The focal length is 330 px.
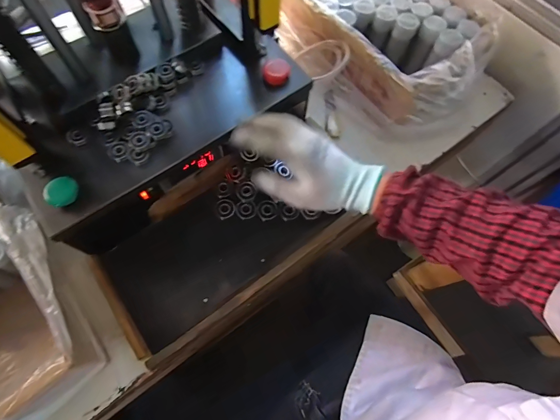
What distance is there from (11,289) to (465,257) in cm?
56.3

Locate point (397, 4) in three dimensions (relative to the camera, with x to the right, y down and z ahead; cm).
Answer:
(19.1, -33.5, 54.6)

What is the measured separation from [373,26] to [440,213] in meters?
0.360

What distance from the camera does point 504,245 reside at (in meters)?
0.335

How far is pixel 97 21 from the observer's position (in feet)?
1.248

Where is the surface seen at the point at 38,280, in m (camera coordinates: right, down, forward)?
(-0.279, 0.081, 0.370)

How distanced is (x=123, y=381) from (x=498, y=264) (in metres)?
0.470

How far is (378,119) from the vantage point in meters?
0.557

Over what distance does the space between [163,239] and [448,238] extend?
387 mm

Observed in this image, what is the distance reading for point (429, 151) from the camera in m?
0.635

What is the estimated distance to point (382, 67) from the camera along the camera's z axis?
49.1cm

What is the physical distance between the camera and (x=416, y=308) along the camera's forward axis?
3.544ft

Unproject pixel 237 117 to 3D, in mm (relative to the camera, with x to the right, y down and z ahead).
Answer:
(-70, -150, 534)

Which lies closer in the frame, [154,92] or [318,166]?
[318,166]

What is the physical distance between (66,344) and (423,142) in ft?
2.093

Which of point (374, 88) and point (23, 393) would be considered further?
point (374, 88)

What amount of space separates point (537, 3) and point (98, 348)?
2.690 feet

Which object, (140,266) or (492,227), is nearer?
(492,227)

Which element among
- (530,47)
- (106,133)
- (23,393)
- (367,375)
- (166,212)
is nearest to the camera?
(23,393)

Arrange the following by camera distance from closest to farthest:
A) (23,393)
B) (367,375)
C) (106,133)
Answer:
(23,393) → (106,133) → (367,375)

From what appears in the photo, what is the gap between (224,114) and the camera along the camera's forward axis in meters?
0.528

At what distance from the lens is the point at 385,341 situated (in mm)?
507

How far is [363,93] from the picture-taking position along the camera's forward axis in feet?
1.856
